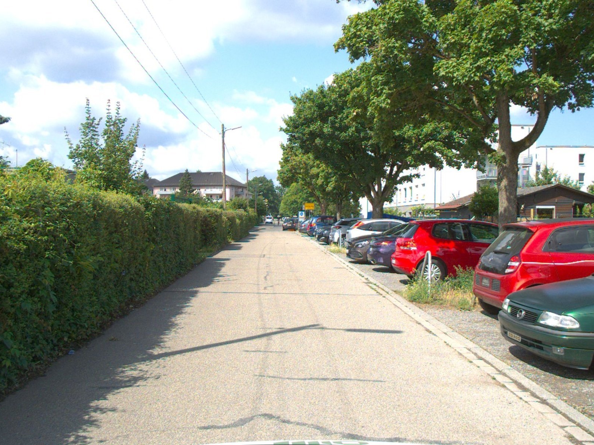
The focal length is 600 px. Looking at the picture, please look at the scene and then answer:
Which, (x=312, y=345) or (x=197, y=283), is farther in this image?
(x=197, y=283)

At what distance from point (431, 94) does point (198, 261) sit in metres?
8.81

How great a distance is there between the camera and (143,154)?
567 inches

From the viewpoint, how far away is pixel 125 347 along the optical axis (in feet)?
22.6

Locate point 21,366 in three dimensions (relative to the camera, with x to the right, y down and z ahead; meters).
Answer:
(-2.54, 1.27, 5.51)

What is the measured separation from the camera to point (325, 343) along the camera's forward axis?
736cm

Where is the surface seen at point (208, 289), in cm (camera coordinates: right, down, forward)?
(-185, 134, 1253)

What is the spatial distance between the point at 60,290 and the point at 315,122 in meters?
20.3

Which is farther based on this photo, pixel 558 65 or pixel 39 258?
pixel 558 65

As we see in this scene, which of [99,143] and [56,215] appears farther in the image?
[99,143]

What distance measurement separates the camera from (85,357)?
6449 millimetres

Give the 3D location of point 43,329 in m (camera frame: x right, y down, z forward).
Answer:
(-2.61, 1.06, 6.15)

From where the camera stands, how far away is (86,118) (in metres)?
12.0

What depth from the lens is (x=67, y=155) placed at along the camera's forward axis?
481 inches

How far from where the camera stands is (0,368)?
16.9 feet

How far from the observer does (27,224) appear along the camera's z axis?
5.10 metres

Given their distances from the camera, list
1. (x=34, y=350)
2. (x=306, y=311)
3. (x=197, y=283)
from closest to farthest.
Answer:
(x=34, y=350)
(x=306, y=311)
(x=197, y=283)

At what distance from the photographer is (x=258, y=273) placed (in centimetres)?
1612

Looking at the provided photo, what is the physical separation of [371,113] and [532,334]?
5.79 meters

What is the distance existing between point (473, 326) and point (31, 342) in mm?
5954

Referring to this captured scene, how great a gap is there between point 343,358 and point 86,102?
843 centimetres

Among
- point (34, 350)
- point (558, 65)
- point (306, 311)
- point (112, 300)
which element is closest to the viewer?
point (34, 350)

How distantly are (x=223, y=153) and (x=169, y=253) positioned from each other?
28.2m
